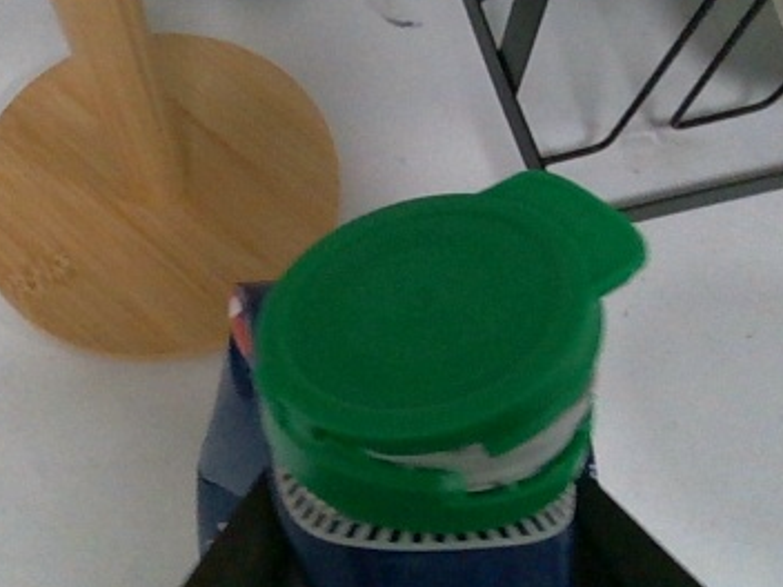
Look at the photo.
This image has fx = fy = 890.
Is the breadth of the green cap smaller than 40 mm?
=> yes
